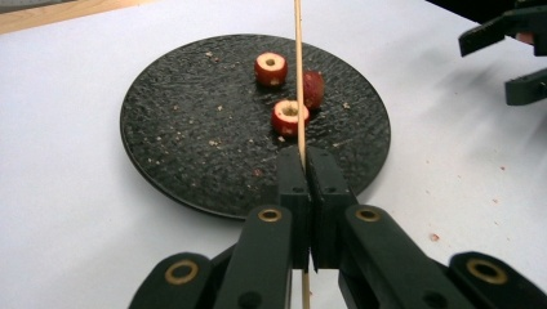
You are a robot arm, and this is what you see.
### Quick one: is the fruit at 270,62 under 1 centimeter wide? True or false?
false

